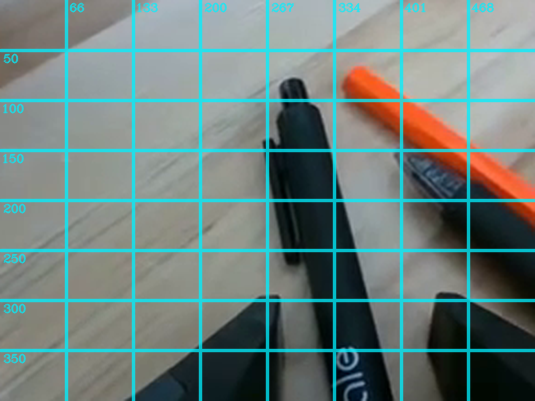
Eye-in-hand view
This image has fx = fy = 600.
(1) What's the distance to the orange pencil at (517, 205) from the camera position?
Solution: The camera is 11.1 centimetres from the orange pencil at (517, 205).
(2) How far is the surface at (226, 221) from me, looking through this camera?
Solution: Roughly 11.9 centimetres.
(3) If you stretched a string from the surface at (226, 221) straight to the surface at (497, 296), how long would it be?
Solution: Around 5.3 centimetres.
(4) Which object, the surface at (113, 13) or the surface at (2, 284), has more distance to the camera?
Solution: The surface at (113, 13), by depth.
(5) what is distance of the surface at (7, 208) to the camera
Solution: 12.6 centimetres from the camera.
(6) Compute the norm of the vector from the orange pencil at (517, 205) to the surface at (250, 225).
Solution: Somewhere around 5.2 centimetres.
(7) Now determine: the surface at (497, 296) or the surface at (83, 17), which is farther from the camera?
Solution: the surface at (83, 17)
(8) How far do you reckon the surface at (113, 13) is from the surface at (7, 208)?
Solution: I get 5.8 centimetres.
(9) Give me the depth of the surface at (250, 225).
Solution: Somewhere near 11.8 centimetres.
